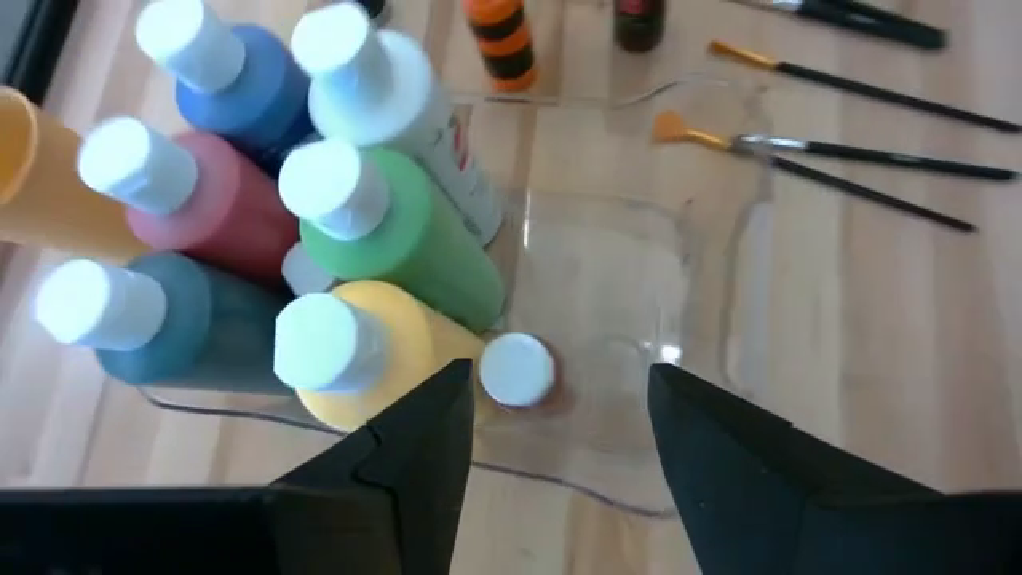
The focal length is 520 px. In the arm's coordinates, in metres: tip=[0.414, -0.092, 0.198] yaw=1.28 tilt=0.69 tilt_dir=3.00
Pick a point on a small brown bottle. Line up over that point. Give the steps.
Small brown bottle: pixel (514, 371)
Spot straight below the gripper: (578, 436)
Gap right in the image ≈ -0.021 m
Gap up in the image ≈ 0.018 m
Image right, in the arm's axes = (cos(yaw), sin(yaw)) = (cos(1.28), sin(1.28)) = (0.287, 0.958)
Image up, in the arm's axes = (-sin(yaw), cos(yaw)) = (-0.958, 0.287)
Move = gap right × image right + gap up × image up = -0.021 × (0.287, 0.958) + 0.018 × (-0.958, 0.287) = (-0.023, -0.015) m
Goal = tip + move = (0.414, -0.092) + (-0.023, -0.015) = (0.391, -0.107) m
Distance to move = √((-0.023)² + (-0.015)²) = 0.027 m
Lined up before moving (within 0.02 m)? 0.027 ≥ 0.02, so no
